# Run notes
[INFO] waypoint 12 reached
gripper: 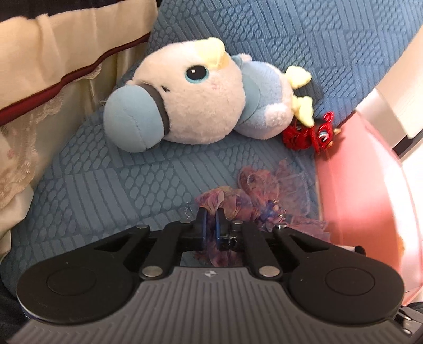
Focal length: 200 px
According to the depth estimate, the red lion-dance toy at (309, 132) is 0.284 m from the camera.
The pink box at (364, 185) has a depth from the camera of 0.233 m.
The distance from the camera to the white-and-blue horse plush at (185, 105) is 0.181 m.
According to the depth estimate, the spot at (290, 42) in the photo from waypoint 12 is 0.236 m from the camera.
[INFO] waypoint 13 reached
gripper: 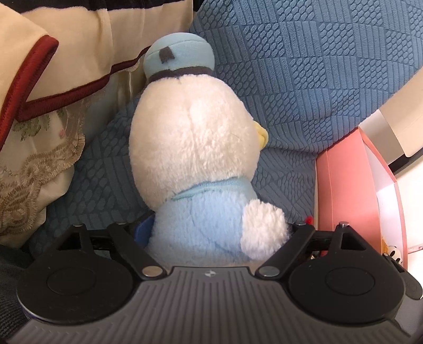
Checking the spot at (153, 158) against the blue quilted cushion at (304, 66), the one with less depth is the spot at (153, 158).
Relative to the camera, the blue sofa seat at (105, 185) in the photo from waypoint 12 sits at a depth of 0.193 m.
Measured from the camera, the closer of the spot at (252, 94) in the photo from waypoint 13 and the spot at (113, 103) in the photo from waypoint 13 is the spot at (113, 103) in the photo from waypoint 13.
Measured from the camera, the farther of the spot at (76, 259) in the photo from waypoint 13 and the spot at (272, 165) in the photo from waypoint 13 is the spot at (272, 165) in the photo from waypoint 13.
